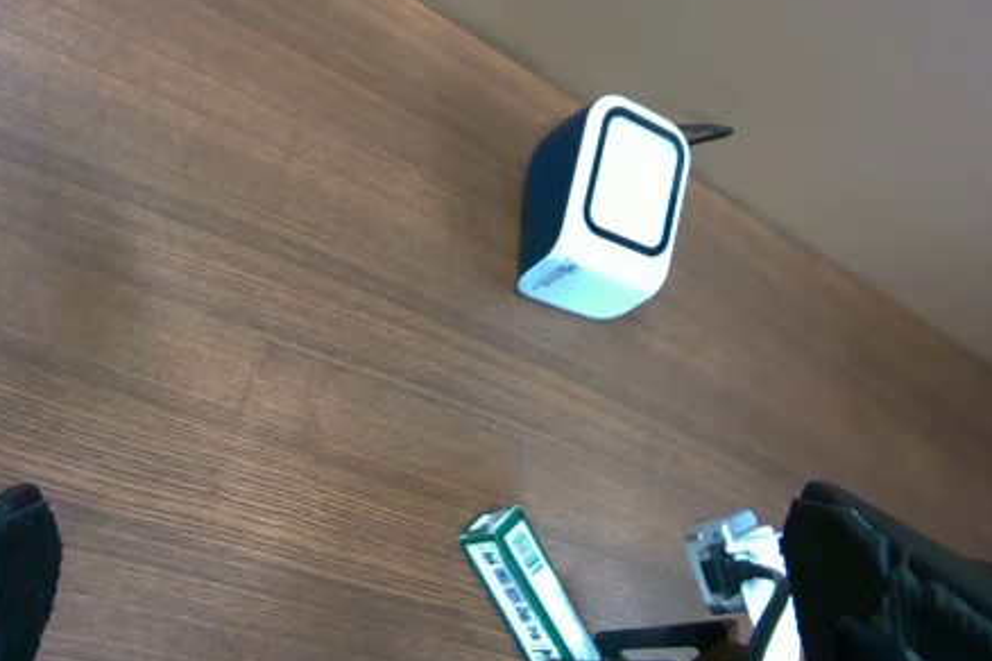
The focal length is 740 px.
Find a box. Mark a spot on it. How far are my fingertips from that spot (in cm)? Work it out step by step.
Where the fingertips would meet: pixel (417, 524), depth ≈ 9.5 cm
Box: pixel (501, 544), depth ≈ 38.4 cm
Ahead = object depth − fingertip depth = 38.4 − 9.5 = 28.9 cm
Right of the fingertips ≈ 4.1 cm
Down from the fingertips ≈ 11.3 cm
Straight-line distance = √(ahead² + right² + down²) = √(28.9² + 4.1² + 11.3²) = 31.3 cm
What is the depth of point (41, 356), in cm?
32.8
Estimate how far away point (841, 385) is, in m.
0.640
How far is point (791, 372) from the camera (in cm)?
60.9
